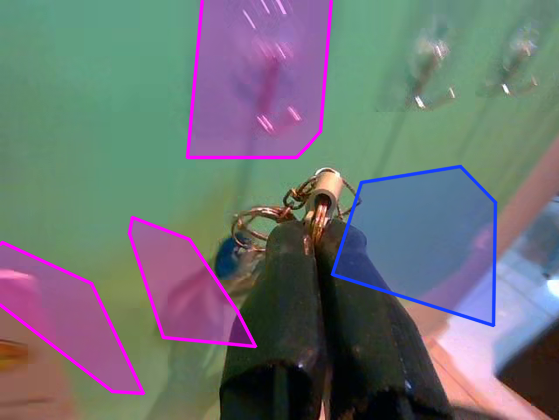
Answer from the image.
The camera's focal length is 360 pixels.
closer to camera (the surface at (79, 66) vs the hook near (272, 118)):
surface at (79, 66)
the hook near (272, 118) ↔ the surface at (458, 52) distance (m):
0.117
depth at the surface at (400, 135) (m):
0.199
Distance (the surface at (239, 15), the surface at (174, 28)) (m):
0.021
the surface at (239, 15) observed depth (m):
0.106
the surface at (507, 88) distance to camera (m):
0.247
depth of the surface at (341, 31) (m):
0.131
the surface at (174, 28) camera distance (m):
0.097
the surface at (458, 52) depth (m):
0.184
